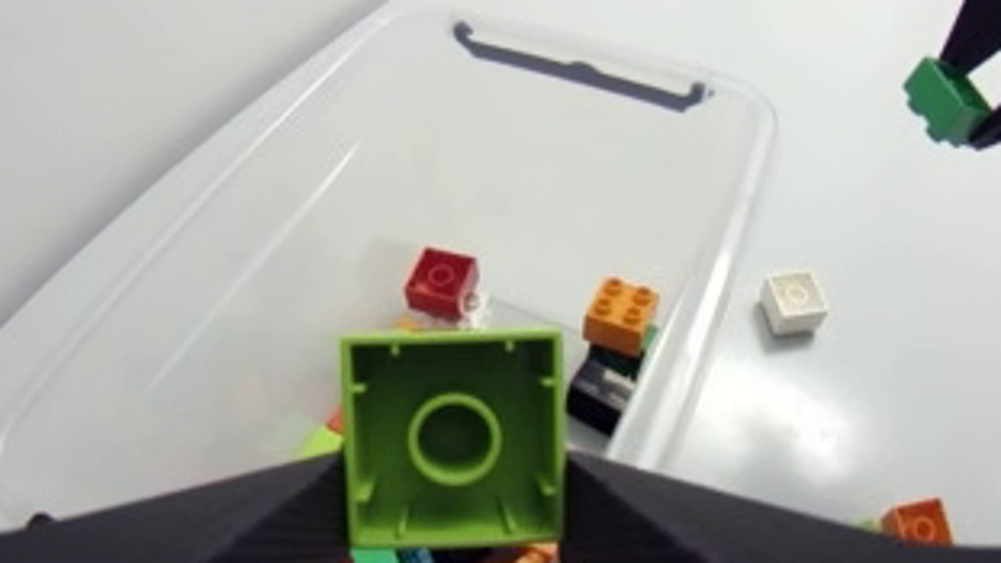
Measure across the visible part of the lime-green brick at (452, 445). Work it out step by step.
True size ≈ 3.2 cm
Edges: (448, 333), (457, 545)
Apparent size = √((457 - 448)² + (545 - 333)²) = 212 px
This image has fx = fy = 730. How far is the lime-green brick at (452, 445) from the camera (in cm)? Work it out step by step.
Depth = focal length · true size / apparent size = 730 · 3.2 / 212 = 11.0 cm
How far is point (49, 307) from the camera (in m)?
0.466
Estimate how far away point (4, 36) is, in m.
0.387
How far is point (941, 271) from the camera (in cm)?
42.3
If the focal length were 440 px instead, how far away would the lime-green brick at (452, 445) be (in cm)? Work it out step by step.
Depth = focal length · true size / apparent size = 440 · 3.2 / 212 = 6.6 cm
